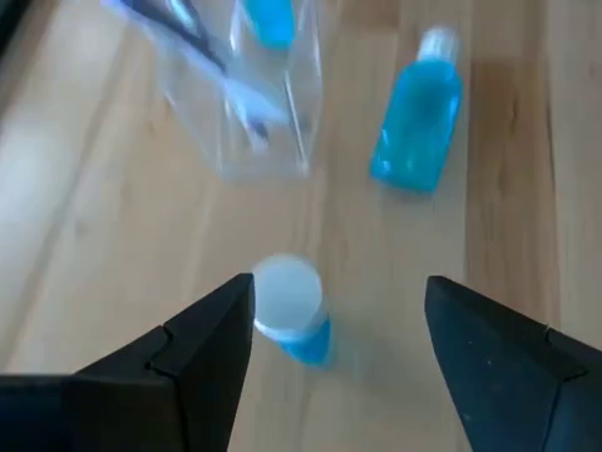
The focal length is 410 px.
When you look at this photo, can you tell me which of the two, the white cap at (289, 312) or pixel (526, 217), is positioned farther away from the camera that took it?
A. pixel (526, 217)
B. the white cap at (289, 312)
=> A.
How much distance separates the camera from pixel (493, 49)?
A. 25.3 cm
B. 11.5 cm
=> A.
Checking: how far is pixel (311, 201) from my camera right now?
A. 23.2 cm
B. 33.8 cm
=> A.
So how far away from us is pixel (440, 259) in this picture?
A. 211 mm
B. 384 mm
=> A.
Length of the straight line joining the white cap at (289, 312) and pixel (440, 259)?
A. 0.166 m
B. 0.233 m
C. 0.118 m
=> C.
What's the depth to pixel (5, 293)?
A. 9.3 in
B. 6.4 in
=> A.
